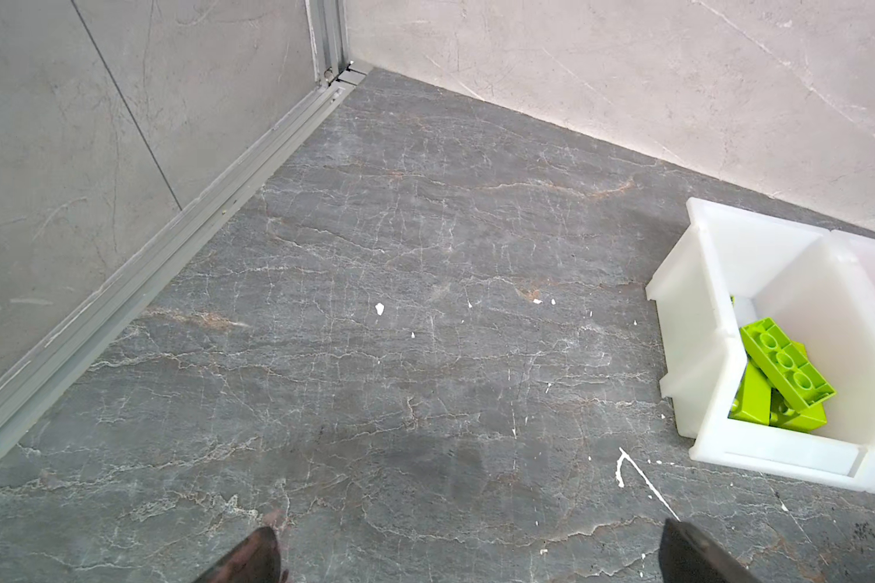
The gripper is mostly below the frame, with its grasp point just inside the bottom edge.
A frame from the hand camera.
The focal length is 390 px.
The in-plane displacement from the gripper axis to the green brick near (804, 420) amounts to 23.2 centimetres right and 8.7 centimetres down.
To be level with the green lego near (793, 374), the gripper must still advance 16.6 centimetres.
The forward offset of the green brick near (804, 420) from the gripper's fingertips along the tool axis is 15.4 centimetres.
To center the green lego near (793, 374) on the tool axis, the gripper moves 22.3 centimetres right and 5.9 centimetres down.
